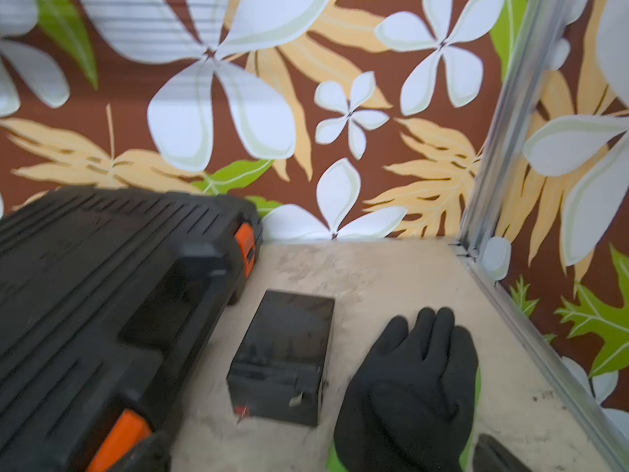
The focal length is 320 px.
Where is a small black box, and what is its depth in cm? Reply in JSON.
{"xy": [281, 364], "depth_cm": 23.7}
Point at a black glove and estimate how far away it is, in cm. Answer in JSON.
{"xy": [411, 408], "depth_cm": 23.8}
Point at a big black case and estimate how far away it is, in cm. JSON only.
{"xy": [38, 335], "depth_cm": 21.7}
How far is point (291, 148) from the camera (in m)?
0.431
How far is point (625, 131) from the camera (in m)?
0.293
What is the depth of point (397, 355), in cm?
28.0
